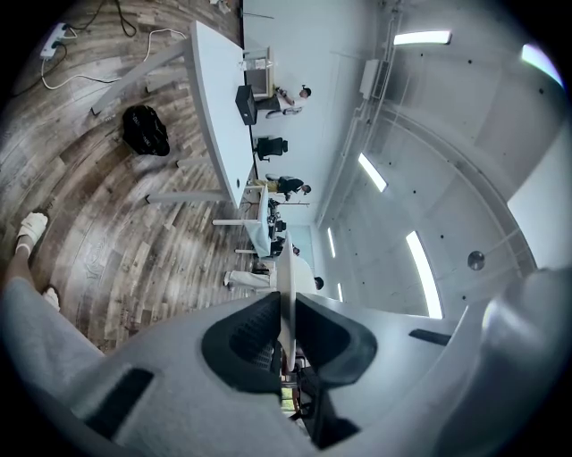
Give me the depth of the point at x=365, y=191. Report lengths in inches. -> 155.5 in.
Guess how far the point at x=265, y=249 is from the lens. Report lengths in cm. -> Its depth is about 248.8 cm.
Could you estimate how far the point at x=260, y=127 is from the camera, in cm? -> 321.7 cm from the camera.
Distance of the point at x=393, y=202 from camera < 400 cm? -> Yep
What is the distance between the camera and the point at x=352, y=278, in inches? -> About 182.0 in.
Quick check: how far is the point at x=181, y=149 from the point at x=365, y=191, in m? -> Roughly 4.663 m.
